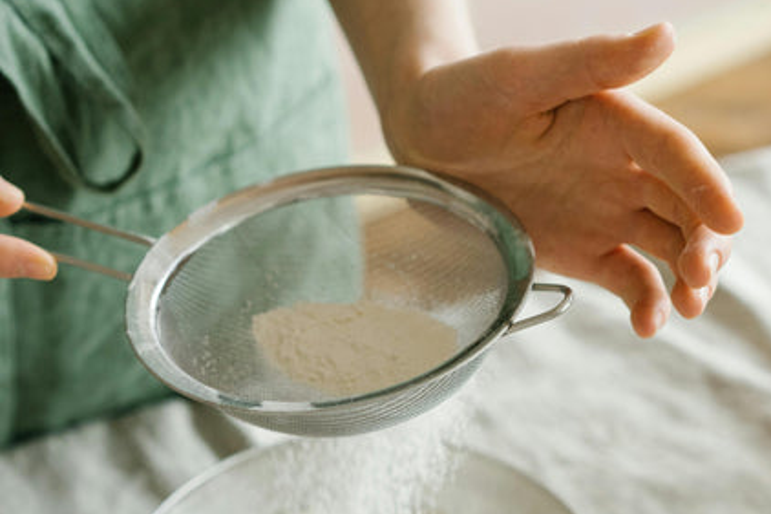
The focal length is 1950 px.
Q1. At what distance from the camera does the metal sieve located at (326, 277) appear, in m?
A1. roughly 0.965 meters

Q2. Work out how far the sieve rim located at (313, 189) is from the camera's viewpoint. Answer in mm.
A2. roughly 966 millimeters

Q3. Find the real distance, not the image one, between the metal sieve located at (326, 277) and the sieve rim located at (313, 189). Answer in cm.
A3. roughly 4.4 centimeters

